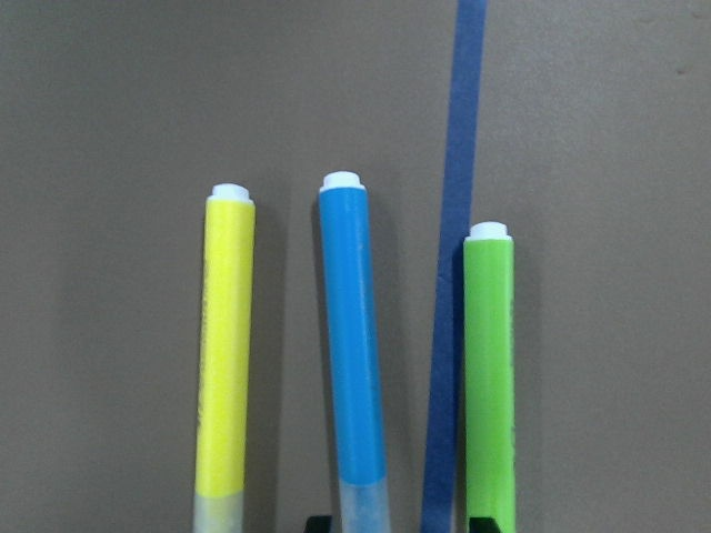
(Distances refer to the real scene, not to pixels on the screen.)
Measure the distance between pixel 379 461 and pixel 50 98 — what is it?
167mm

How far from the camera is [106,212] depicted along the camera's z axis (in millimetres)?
178

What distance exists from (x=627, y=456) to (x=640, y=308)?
1.93 inches

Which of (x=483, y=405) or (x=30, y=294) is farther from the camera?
(x=30, y=294)

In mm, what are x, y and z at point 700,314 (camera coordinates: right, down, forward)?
(114, 17, 169)

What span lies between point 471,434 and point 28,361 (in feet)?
0.494

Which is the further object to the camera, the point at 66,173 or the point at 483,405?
the point at 66,173

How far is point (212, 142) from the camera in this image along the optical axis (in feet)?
0.584

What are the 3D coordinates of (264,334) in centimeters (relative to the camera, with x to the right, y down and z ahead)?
(-3.1, 2.4, 17.4)

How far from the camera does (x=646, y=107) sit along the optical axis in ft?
0.570

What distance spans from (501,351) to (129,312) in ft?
0.406

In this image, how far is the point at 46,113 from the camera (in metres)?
0.181

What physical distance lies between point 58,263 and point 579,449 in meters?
0.187

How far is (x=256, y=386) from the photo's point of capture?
17.3 centimetres

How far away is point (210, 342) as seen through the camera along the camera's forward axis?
0.159 metres

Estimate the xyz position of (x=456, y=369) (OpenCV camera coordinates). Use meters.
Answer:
(0.033, 0.035, 0.169)

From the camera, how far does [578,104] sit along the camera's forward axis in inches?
6.88

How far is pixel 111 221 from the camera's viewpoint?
0.582 feet

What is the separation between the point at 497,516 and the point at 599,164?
0.389 feet

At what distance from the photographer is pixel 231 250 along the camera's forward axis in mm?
160
